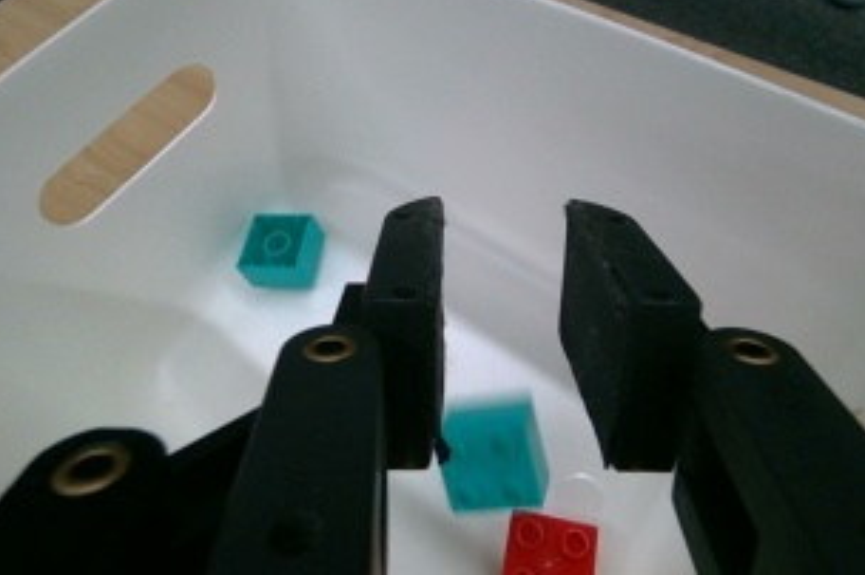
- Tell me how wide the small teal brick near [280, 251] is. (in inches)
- 1.4 inches
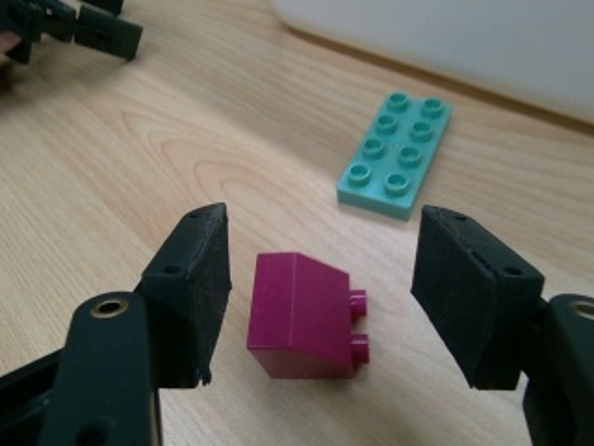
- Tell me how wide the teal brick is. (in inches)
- 1.2 inches
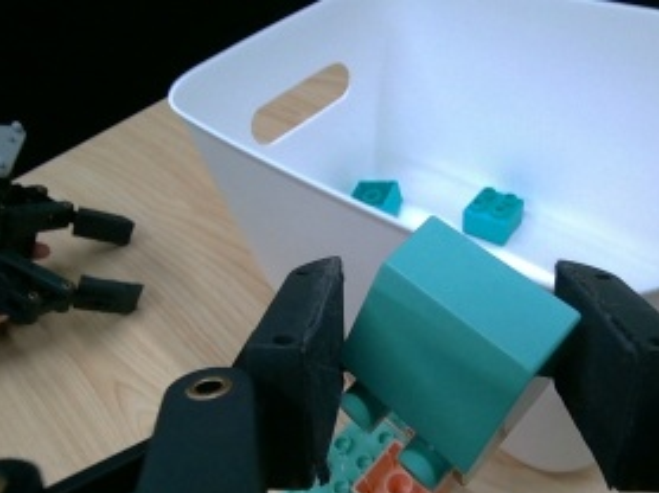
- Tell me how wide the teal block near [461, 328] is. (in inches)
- 1.2 inches
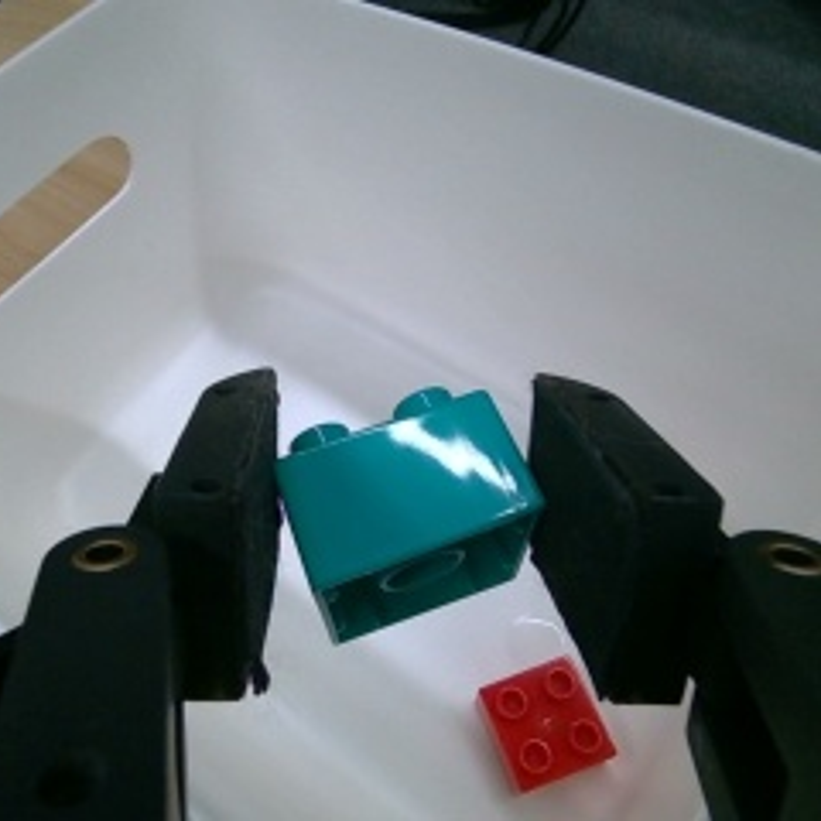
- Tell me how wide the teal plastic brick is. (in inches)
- 1.2 inches
